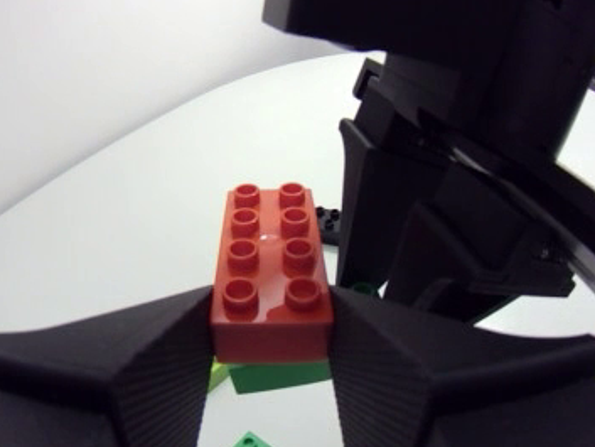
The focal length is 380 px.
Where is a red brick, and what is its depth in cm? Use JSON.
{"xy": [273, 255], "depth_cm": 11.2}
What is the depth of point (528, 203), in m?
0.074
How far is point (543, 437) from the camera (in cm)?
3.0
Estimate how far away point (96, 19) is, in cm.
59.8
